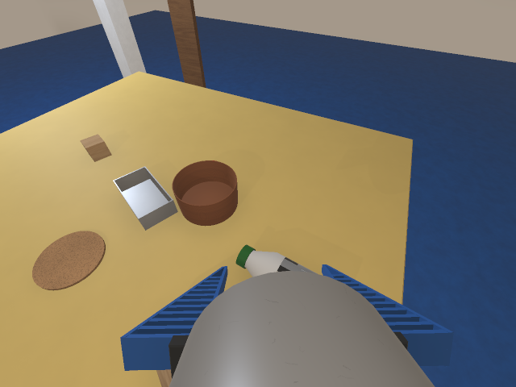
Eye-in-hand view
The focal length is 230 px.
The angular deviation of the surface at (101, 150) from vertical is 0 degrees.
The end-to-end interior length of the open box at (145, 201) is 10.6 cm.
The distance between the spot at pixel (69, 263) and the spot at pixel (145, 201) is 13.7 cm.
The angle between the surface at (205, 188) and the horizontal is 0 degrees.
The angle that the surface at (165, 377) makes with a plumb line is 90 degrees.
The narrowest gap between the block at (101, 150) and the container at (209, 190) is 21.3 cm.
